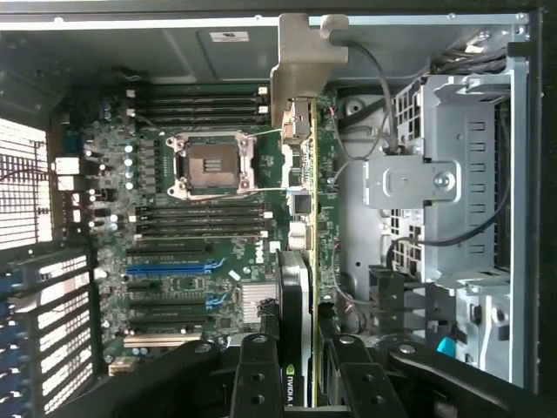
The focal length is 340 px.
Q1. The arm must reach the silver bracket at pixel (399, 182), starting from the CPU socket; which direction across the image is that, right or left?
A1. Right

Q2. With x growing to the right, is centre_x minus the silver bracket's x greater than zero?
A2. No

